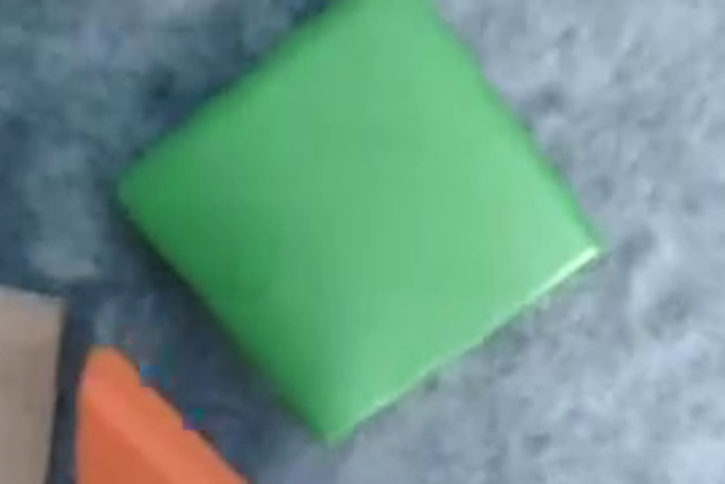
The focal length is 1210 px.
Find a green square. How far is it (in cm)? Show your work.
Location: (361, 240)
Edge pixels: (217, 316), (502, 100)
Size in the image = √((502 - 217)² + (316 - 100)²) = 358 px
Actual size ≈ 3.5 cm
Depth = focal length × actual size / size in the image = 1210 × 3.5 / 358 = 11.8 cm
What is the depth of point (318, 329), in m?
0.12
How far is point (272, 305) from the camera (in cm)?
12.3
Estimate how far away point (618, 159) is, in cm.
12.6
